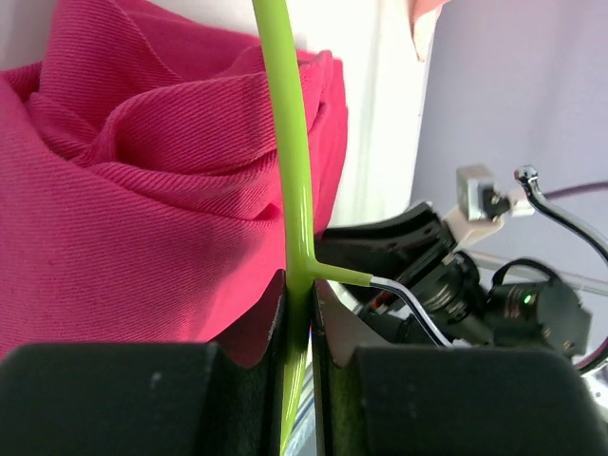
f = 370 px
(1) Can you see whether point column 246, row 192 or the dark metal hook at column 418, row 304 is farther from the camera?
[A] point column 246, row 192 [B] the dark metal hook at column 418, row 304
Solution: B
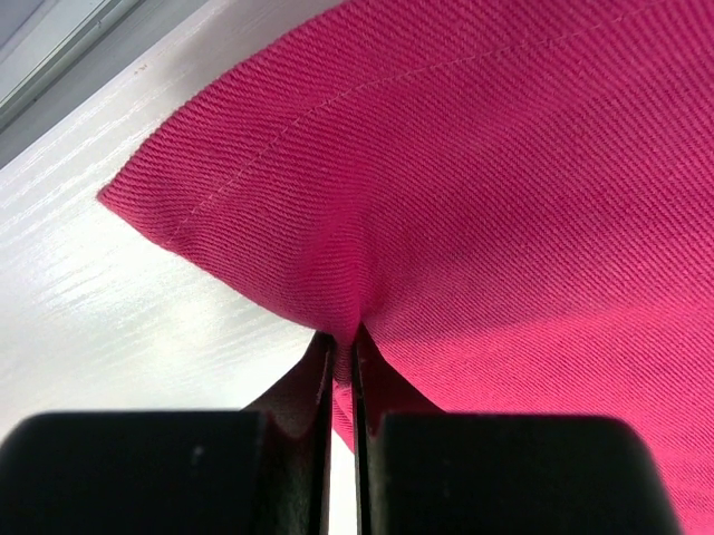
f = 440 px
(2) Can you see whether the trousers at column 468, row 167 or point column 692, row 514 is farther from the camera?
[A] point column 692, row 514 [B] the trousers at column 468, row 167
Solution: A
